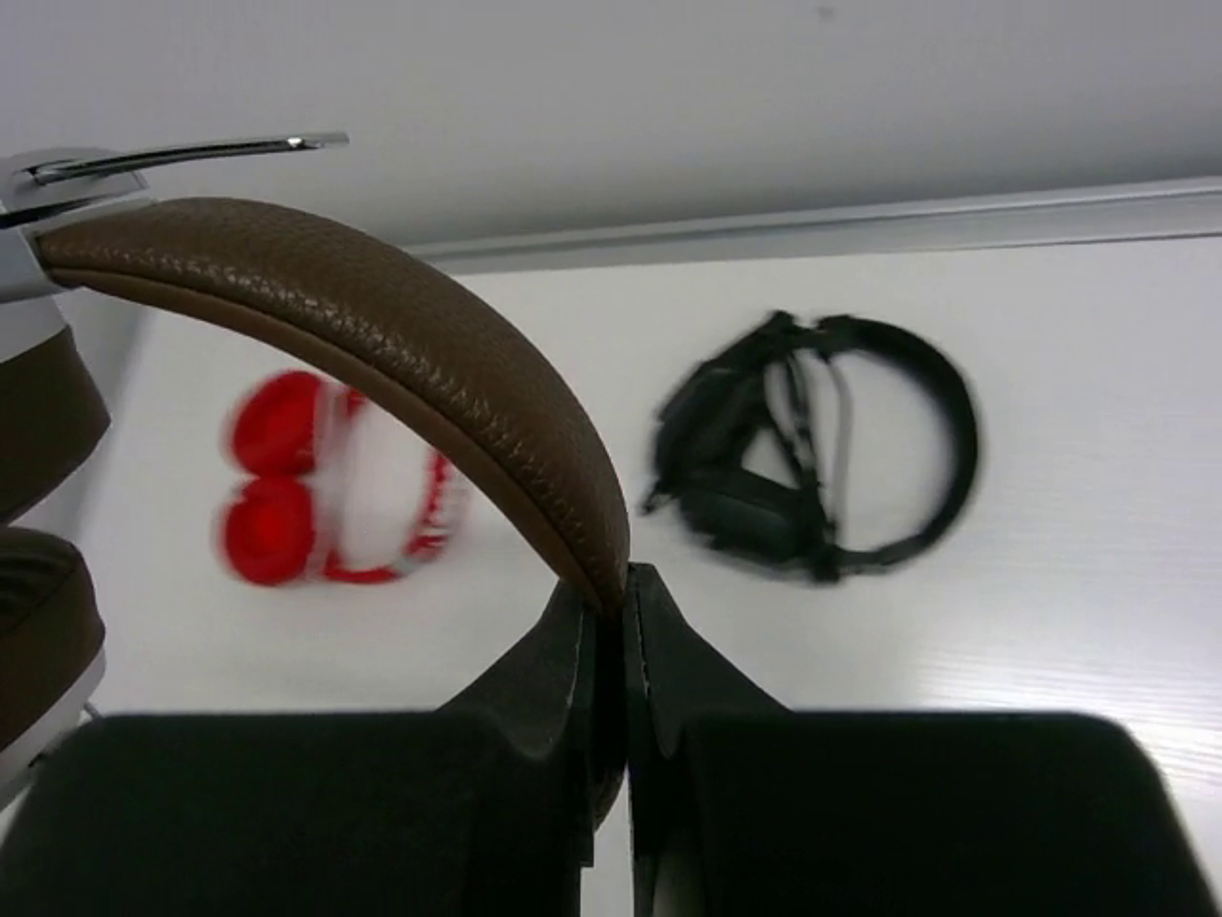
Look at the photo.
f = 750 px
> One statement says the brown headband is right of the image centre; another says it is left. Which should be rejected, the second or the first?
The first
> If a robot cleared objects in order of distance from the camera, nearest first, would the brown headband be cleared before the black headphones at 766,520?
Yes
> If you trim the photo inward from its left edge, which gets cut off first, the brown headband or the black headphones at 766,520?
The brown headband
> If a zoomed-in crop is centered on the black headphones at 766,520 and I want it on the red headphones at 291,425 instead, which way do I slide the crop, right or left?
Left
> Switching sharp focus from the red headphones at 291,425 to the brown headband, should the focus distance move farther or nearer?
Nearer
